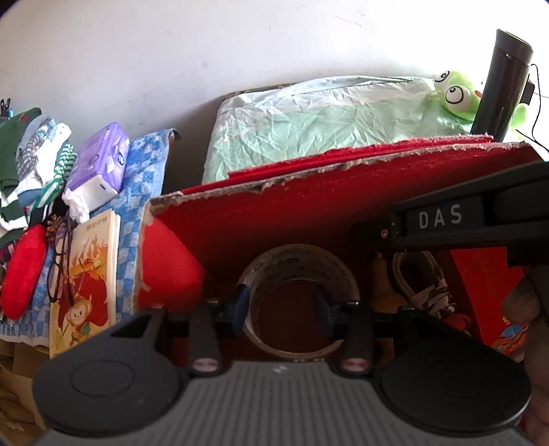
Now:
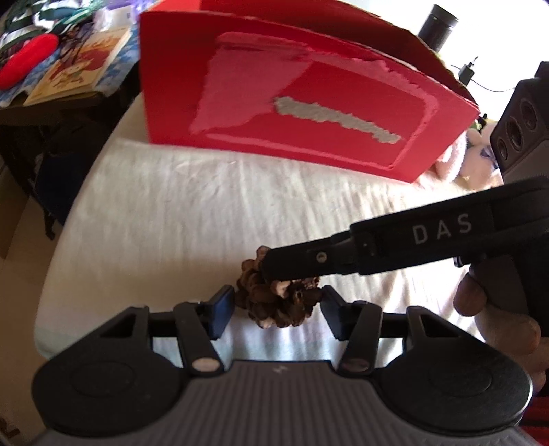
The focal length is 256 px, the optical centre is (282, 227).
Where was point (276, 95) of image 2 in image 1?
out of view
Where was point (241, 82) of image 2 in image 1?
out of view
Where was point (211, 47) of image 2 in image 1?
out of view
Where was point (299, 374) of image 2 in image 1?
on the gripper
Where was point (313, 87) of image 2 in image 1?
out of view
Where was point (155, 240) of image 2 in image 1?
out of view
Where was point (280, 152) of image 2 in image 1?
out of view
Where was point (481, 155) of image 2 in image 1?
out of view
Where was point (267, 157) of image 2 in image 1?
out of view
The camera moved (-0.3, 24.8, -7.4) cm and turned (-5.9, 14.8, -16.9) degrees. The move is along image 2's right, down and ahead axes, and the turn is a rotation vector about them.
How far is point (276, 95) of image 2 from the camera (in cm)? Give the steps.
Match in image 1: out of view, so can't triangulate
Depth ≈ 17.0 cm
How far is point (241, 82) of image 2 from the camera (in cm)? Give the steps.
Match in image 1: out of view, so can't triangulate
Depth ≈ 15.9 cm
